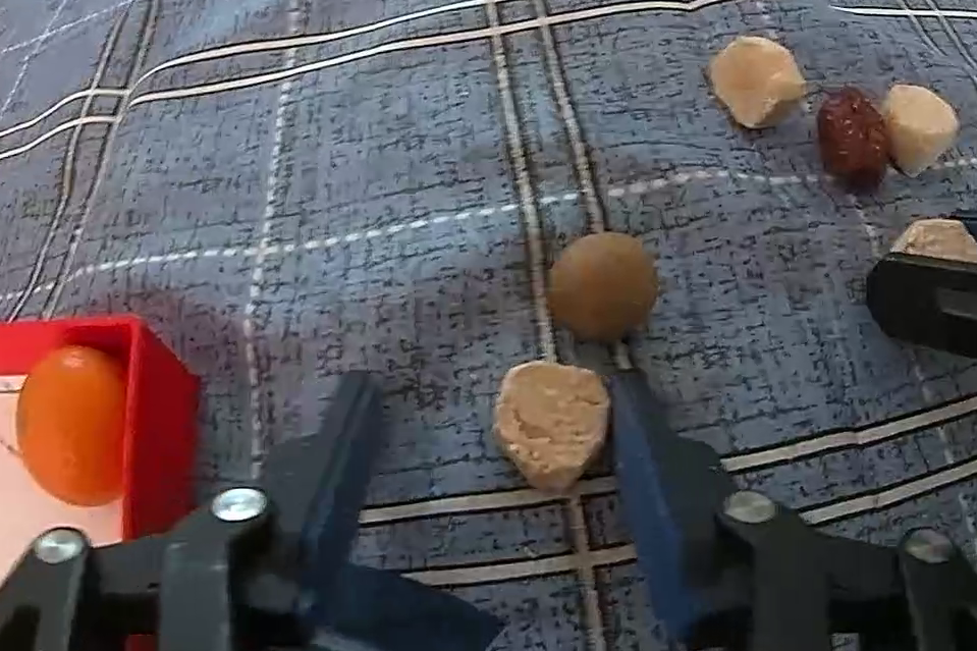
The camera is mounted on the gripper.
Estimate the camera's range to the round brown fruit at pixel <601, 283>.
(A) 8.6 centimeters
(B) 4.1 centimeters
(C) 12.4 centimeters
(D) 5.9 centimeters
(C) 12.4 centimeters
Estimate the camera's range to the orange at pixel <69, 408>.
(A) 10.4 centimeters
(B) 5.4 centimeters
(A) 10.4 centimeters
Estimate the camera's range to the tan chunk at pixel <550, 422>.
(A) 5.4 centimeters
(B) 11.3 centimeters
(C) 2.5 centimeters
(B) 11.3 centimeters
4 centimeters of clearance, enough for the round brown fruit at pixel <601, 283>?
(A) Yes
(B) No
(A) Yes
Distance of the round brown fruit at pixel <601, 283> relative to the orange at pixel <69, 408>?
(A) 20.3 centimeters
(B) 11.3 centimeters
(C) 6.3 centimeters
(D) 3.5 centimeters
(B) 11.3 centimeters
